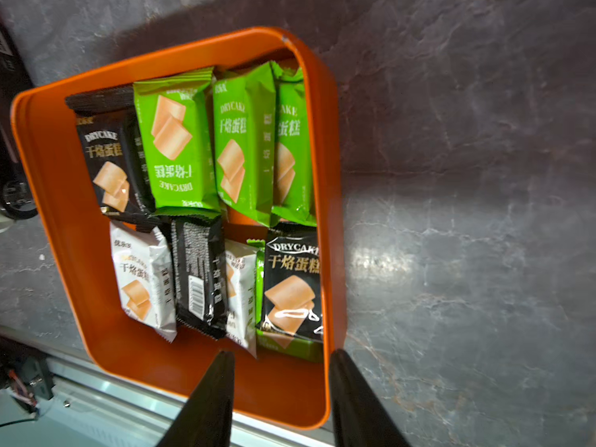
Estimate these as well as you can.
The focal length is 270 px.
Prompt: Estimate the distance between the camera and the black packet at (x=196, y=236). A rough figure will do.
Response: 17 cm.

Prompt: Measure the black packet at (x=196, y=236) for me, longest side. A rough figure will do.
Response: 7 cm.

Prompt: How far from the camera would you say the white packet at (x=140, y=252) is? A rough figure will do.
Response: 19 cm.

Prompt: Checking: how far is the green cookie packet at (x=294, y=184) from my camera right now? A rough figure will do.
Response: 14 cm.

